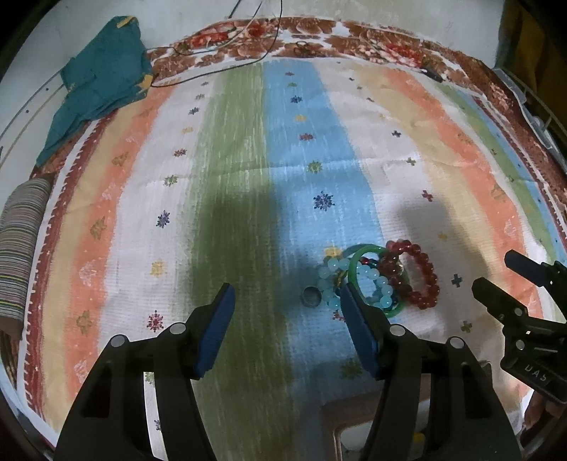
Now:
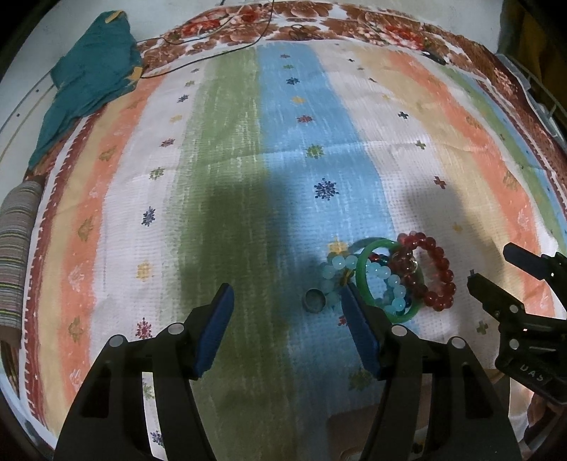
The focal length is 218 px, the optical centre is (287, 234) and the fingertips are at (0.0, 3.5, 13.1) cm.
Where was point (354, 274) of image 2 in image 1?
[346, 275]
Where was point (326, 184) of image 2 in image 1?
[324, 196]
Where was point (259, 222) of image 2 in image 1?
[264, 228]
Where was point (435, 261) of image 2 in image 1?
[421, 266]
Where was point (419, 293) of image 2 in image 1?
[405, 292]
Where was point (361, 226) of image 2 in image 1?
[353, 234]
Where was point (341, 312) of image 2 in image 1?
[337, 309]
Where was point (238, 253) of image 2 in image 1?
[245, 255]
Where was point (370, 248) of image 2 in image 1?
[360, 252]
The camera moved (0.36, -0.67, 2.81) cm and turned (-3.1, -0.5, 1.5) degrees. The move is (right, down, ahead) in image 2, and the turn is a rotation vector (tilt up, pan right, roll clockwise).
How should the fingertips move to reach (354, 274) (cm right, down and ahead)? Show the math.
In image 1: (346, 275)
Lens distortion: small
Without the rotation = (346, 275) rotated by (3.1, 0.5, -1.5) degrees = (348, 261)
Disparity in y = 261 − 274 = -13 px
Pixels from centre = 261 − 234 = 27 px
Depth = (focal length × move down − pixels from centre × move ahead) ÷ disparity = (218 × (-0.67) − 27 × 2.81) ÷ (-13) = (-146.06 − 75.87) ÷ (-13) = -221.93 ÷ (-13) = 17.1 cm
Right of the camera ≈ 5.5 cm
Down from the camera ≈ 3.3 cm
Offset = (right, down, depth) − fingertips = (5.5, 3.3, 17.1) − (0.0, 3.5, 13.1) = (5.5, -0.2, 4.0) cm
Would closing now pinch that exact spot? no
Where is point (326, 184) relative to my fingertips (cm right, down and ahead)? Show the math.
In image 1: (324, 196)
Lens distortion: small
Without the rotation = (324, 196) rotated by (3.1, 0.5, -1.5) degrees = (325, 183)
Disparity in x = 325 − 326 = -1 px, too small to triangulate
Depth ≈ 20.8 cm
Right of the camera ≈ 3.8 cm
Down from the camera ≈ -4.9 cm
Offset = (right, down, depth) − fingertips = (3.8, -4.9, 20.8) − (0.0, 3.5, 13.1) = (3.8, -8.4, 7.7) cm
Would closing now pinch that exact spot? no
